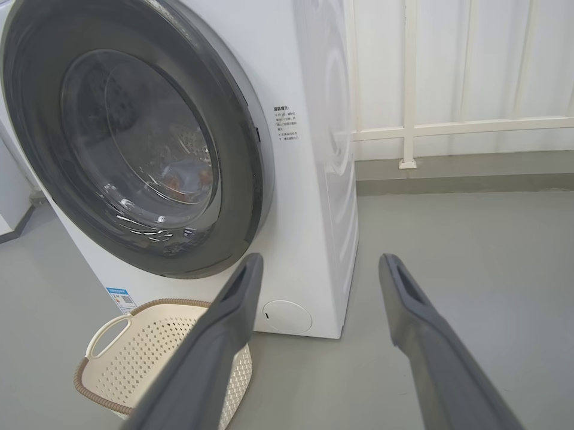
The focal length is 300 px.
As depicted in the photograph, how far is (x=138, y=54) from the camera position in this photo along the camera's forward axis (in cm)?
38.6

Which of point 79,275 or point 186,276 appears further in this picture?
point 79,275

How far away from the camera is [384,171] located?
1.23m

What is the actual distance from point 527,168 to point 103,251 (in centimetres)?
139.4

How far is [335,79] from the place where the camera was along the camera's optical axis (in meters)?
0.54

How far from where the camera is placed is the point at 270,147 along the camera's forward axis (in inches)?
16.37

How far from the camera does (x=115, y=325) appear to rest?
2.014 feet

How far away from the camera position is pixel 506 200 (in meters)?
1.01

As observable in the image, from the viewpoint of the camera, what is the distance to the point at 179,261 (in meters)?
0.54

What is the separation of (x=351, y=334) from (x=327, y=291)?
0.17 meters

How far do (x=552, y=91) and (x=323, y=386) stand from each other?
1.26 metres

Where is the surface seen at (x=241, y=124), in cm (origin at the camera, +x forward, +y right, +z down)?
(36.3, -5.5, -11.0)

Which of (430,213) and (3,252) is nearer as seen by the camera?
(430,213)

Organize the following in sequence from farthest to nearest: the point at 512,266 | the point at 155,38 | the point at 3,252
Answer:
the point at 3,252 > the point at 512,266 > the point at 155,38

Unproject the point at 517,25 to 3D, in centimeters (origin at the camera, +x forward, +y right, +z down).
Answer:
(91.2, 78.1, -64.7)

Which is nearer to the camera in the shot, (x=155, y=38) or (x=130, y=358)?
(x=155, y=38)

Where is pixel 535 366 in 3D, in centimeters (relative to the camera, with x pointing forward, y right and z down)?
(48.2, 44.2, 27.3)

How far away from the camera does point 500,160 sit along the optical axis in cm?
115.2

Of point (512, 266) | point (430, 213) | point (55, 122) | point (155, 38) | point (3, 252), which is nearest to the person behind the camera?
point (155, 38)

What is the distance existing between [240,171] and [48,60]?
330mm

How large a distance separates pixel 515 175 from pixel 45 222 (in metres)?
2.17

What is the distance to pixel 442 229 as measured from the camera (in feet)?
3.03

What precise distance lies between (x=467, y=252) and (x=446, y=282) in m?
0.16
